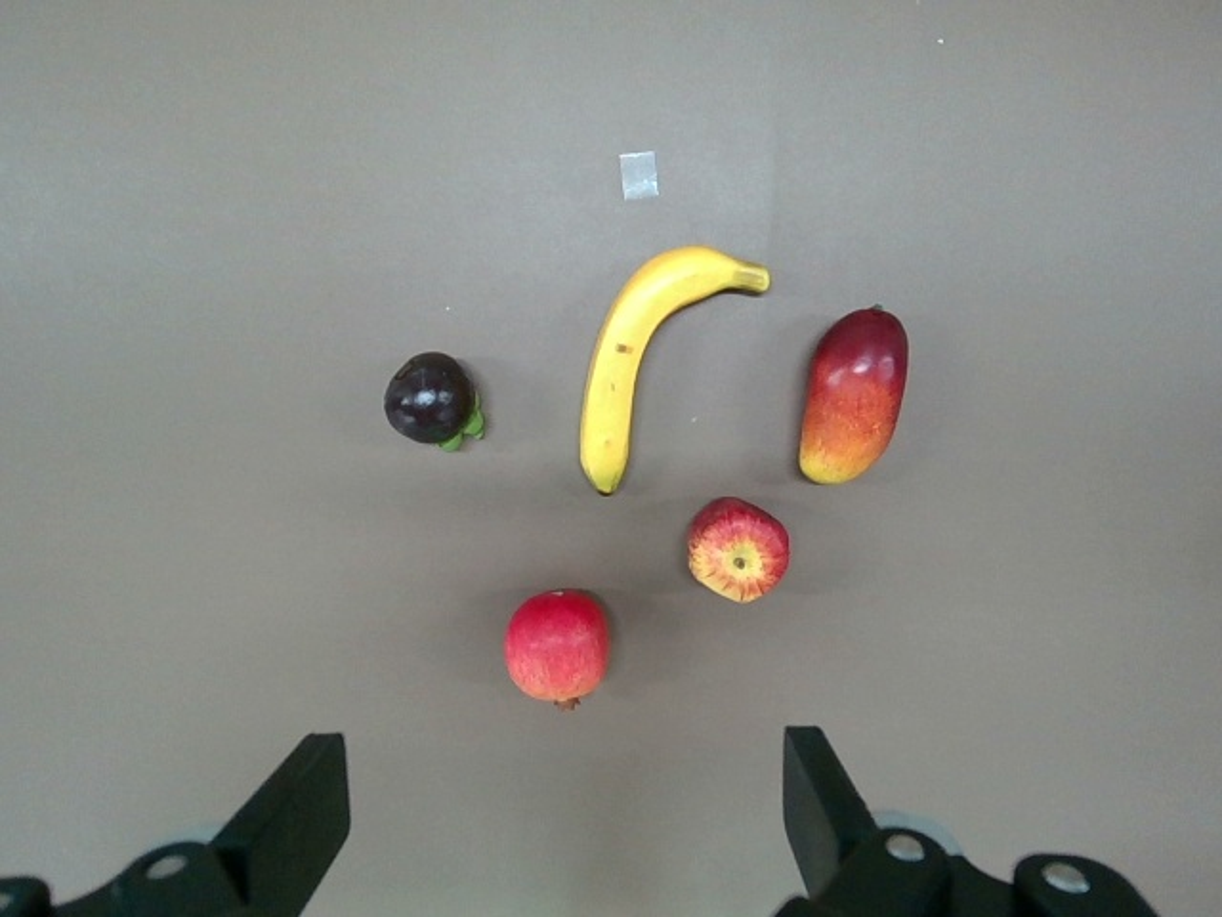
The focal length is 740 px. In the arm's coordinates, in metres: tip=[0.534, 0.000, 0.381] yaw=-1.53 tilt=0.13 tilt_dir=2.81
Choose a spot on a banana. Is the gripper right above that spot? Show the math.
Banana: at (619, 360)
Where the gripper would land: (626, 447)
Offset right in the image: about -0.003 m
Offset up in the image: about 0.062 m
Image right, in the arm's axes = (cos(yaw), sin(yaw)) = (cos(-1.53), sin(-1.53)) = (0.041, -0.999)
Image up, in the arm's axes = (-sin(yaw), cos(yaw)) = (0.999, 0.041)
Move = offset right * image right + offset up * image up = -0.003 * (0.041, -0.999) + 0.062 * (0.999, 0.041) = (0.062, 0.006) m
Goal = tip + move = (0.534, 0.000) + (0.062, 0.006) = (0.596, 0.006) m
Length of the move = sqrt(0.062^2 + 0.006^2) = 0.062 m
Lined up (within 0.02 m)? 0.062 >= 0.02, so no
